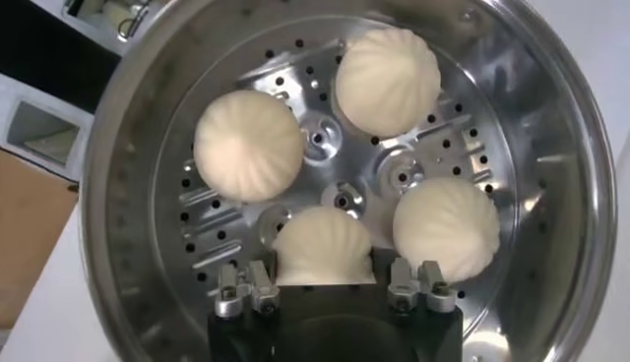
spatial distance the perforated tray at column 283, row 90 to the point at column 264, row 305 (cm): 16.2
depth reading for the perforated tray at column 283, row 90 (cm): 24.7
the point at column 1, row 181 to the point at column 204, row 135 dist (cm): 129.2
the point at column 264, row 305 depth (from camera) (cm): 14.3
